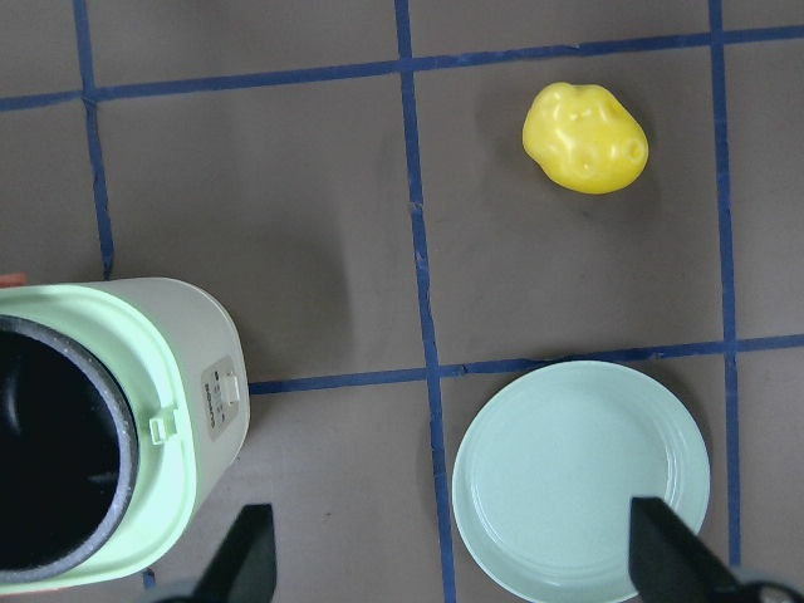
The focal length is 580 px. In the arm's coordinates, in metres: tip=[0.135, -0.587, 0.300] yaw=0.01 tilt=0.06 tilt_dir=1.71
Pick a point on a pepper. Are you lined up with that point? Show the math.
Pepper: at (584, 138)
Spot straight below the gripper: (424, 360)
Offset right in the picture ≈ 0.114 m
Offset up in the picture ≈ 0.161 m
Picture right, in the arm's axes = (cos(yaw), sin(yaw)) = (cos(0.01), sin(0.01)) = (1.000, 0.010)
Picture up, in the arm's axes = (-sin(yaw), cos(yaw)) = (-0.010, 1.000)
Move = offset right × picture right + offset up × picture up = 0.114 × (1.000, 0.010) + 0.161 × (-0.010, 1.000) = (0.112, 0.162) m
Target = tip + move = (0.135, -0.587) + (0.112, 0.162) = (0.247, -0.425) m
Length of the move = √(0.112² + 0.162²) = 0.197 m
Lined up (within 0.02 m)? 0.197 ≥ 0.02, so no
